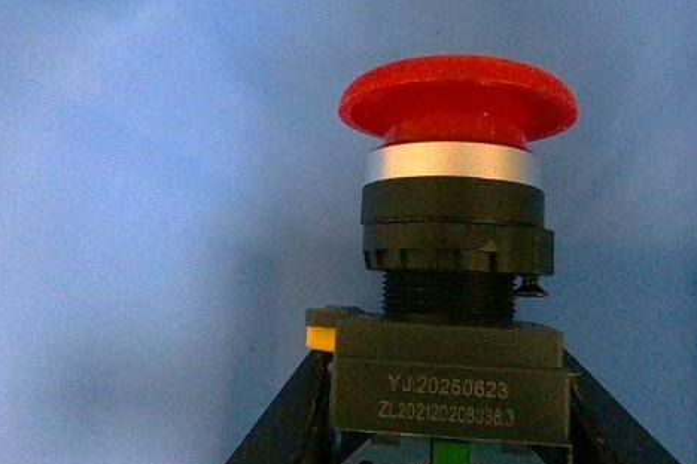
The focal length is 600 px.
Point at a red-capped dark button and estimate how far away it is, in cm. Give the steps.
Pixel: (447, 97)
Endpoints: (343, 96), (575, 104)
Size in pixels = sqrt((575 - 343)^2 + (104 - 96)^2) = 232 px
Physical size ≈ 3.4 cm
Depth = focal length * physical size / size in pixels = 600 * 3.4 / 232 = 8.8 cm
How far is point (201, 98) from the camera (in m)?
0.13
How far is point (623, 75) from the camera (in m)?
0.12
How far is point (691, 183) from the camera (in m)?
0.12
